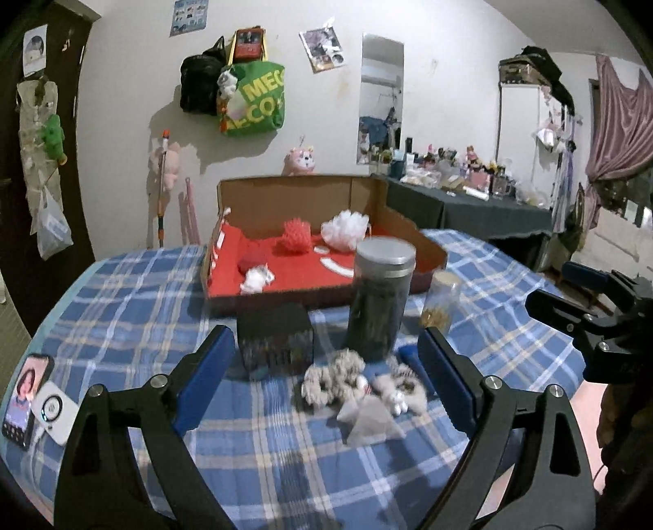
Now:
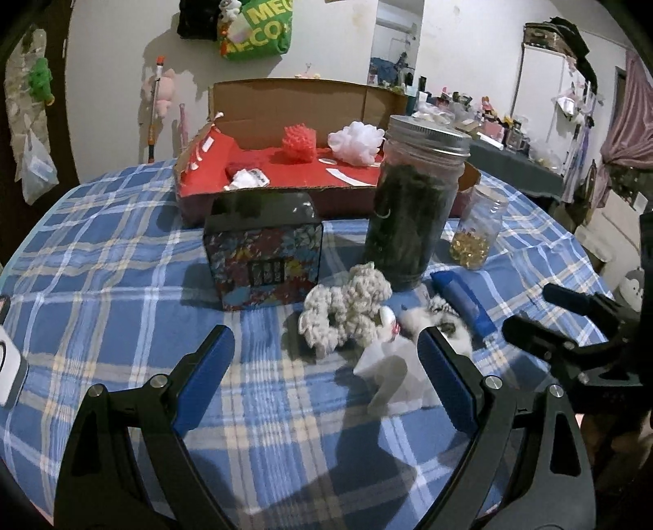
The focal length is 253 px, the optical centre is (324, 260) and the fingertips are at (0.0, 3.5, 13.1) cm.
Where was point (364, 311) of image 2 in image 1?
[344, 380]
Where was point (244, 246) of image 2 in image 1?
[264, 344]
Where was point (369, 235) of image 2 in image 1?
[349, 324]
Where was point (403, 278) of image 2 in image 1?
[376, 354]
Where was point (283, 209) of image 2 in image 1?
[287, 317]
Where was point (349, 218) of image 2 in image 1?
[339, 306]
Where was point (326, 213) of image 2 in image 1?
[320, 304]
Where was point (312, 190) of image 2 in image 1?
[307, 292]
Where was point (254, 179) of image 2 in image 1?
[263, 276]
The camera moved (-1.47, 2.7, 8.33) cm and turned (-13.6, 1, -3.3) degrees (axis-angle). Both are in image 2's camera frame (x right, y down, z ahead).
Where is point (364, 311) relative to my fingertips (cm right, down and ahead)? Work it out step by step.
In image 1: (344, 380)
Lens distortion: small
Corrected for the turn = (344, 380) rotated by (13.6, -1, 3.3) degrees = (333, 313)
Disparity in x = 333 − 364 = -31 px
Pixels from centre = 333 − 324 = 9 px
Depth = (focal length × move right − pixels from centre × move ahead) ÷ disparity = (253 × (-1.47) − 9 × 8.33) ÷ (-31) = (-371.91 − 74.97) ÷ (-31) = -446.88 ÷ (-31) = 14.4 cm
Right of the camera ≈ 2.4 cm
Down from the camera ≈ 3.0 cm
From the fingertips = (right, down, depth) − fingertips = (2.4, 3.0, 14.4) − (0.0, 3.5, 13.1) = (2.4, -0.5, 1.3) cm
Between the fingers? maybe
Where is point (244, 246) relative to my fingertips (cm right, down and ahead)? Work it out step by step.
In image 1: (264, 344)
Lens distortion: too large to triangulate
Estimated depth ≈ 13.5 cm
Right of the camera = (x − centre x) × depth ÷ focal length = (244 − 324) × 13.5 ÷ 253 = -4.3 cm
Down from the camera = (y − centre y) × depth ÷ focal length = (246 − 260) × 13.5 ÷ 253 = -0.7 cm
From the fingertips = (right, down, depth) − fingertips = (-4.3, -0.7, 13.5) − (0.0, 3.5, 13.1) = (-4.3, -4.2, 0.4) cm
Between the fingers? no
